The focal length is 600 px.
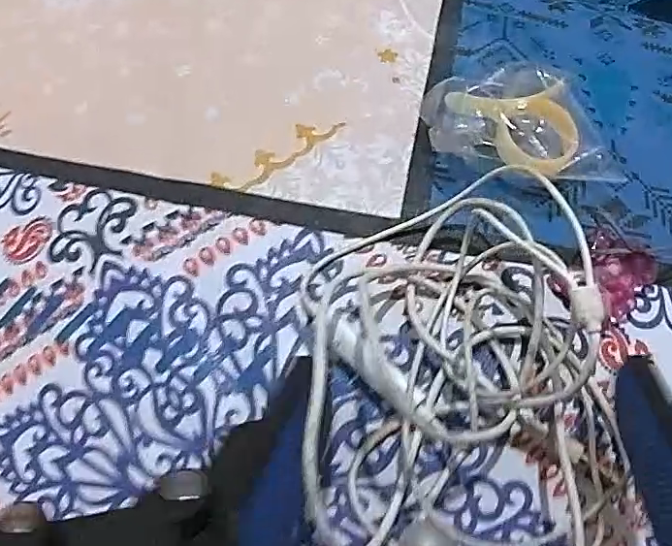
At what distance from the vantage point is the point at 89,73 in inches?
6.81

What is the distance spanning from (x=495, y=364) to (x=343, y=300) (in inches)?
1.48

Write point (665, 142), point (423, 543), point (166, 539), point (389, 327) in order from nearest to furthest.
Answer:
point (166, 539) < point (423, 543) < point (389, 327) < point (665, 142)

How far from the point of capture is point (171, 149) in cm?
15.9

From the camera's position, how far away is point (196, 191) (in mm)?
153

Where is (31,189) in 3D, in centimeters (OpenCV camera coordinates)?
(-8.9, -2.1, 15.5)

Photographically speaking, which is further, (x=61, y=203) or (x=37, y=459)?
(x=61, y=203)

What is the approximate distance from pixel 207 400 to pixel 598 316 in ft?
0.306

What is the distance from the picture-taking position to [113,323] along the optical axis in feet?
0.454

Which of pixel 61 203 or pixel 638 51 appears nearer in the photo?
pixel 61 203

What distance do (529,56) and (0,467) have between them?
189 millimetres

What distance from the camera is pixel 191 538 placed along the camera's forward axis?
78mm

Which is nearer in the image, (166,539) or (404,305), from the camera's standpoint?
(166,539)

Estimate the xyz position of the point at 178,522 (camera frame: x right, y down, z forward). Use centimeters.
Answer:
(-2.4, 3.5, 7.9)

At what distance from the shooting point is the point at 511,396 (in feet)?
0.417

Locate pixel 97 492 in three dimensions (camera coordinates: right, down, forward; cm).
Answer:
(-5.6, 4.9, 12.1)

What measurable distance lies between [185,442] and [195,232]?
0.052 metres

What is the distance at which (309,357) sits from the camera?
0.423 ft

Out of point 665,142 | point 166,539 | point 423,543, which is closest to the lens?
point 166,539

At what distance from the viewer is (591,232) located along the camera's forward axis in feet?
0.469

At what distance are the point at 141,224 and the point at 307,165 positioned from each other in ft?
0.153

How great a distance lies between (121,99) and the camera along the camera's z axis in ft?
0.549

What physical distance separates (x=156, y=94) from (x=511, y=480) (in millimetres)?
141
